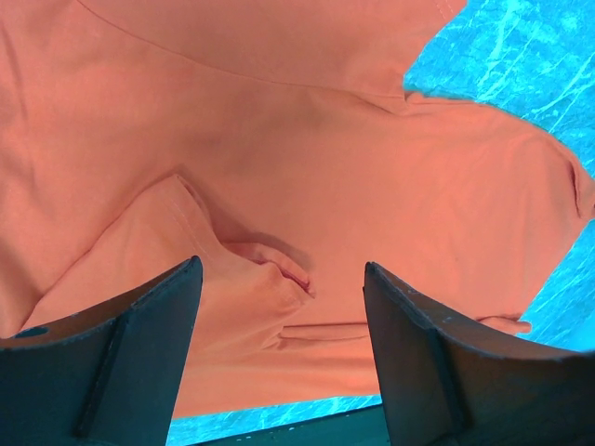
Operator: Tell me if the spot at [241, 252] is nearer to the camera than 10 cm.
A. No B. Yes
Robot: A.
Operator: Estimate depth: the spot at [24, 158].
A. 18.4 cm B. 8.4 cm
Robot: A.
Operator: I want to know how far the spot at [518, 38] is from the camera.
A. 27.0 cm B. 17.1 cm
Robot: A.
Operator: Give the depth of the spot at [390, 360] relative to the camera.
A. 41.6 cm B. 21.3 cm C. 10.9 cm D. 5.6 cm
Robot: C.
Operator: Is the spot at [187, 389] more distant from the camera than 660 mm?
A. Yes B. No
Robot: B.
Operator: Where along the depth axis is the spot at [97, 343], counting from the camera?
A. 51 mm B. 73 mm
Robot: B.
